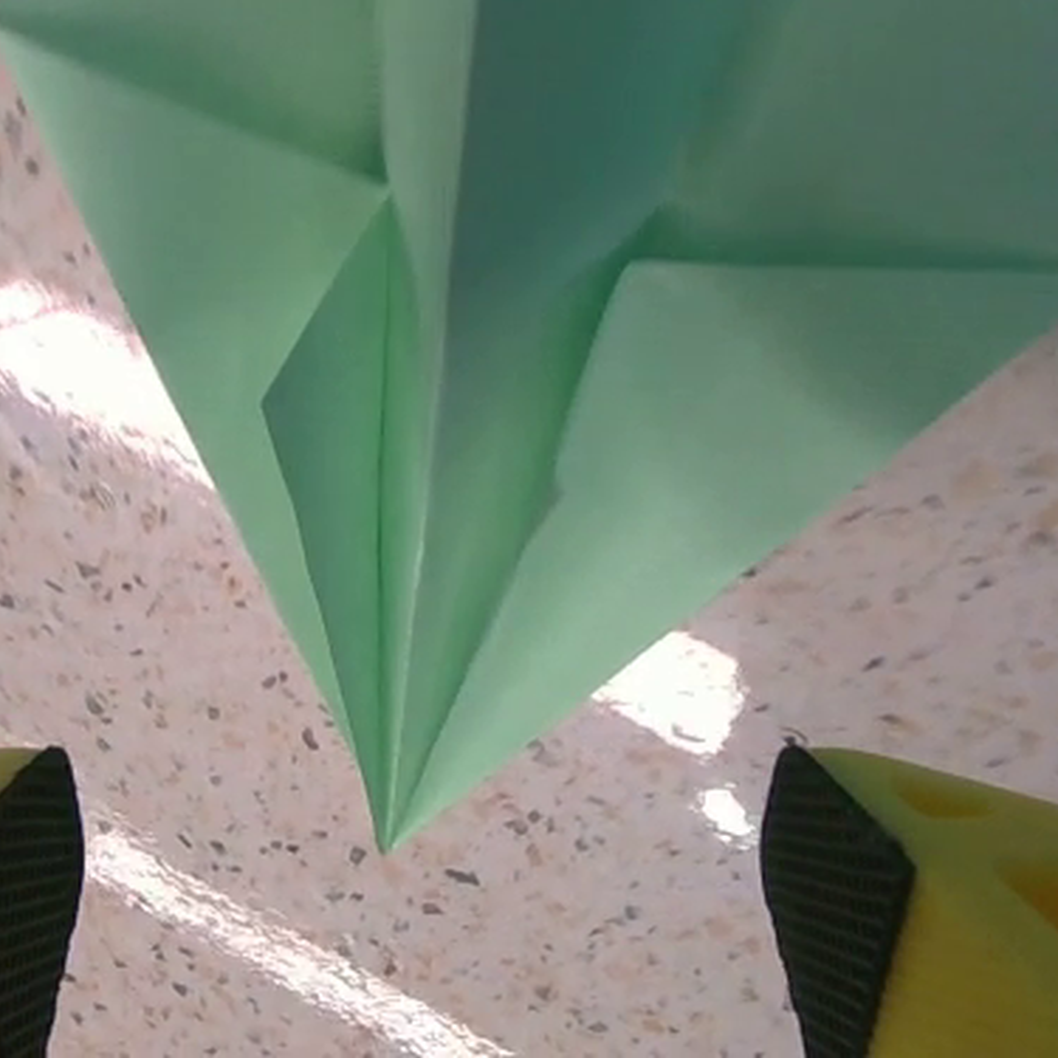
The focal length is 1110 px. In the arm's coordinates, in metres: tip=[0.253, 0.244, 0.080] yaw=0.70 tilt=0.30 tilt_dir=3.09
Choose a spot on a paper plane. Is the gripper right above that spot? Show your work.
Paper plane: pixel (571, 128)
Spot straight below the gripper: (511, 551)
Offset right in the image ~ 0.007 m
Offset up in the image ~ 0.054 m
Image right, in the arm's axes = (cos(yaw), sin(yaw)) = (cos(0.70), sin(0.70)) = (0.765, 0.644)
Image up, in the arm's axes = (-sin(yaw), cos(yaw)) = (-0.644, 0.765)
Move = offset right * image right + offset up * image up = 0.007 * (0.765, 0.644) + 0.054 * (-0.644, 0.765) = (-0.029, 0.046) m
Goal = tip + move = (0.253, 0.244) + (-0.029, 0.046) = (0.224, 0.290) m
Length of the move = sqrt((-0.029)**2 + 0.046**2) = 0.054 m
Lined up (within 0.02 m)? 0.054 >= 0.02, so no
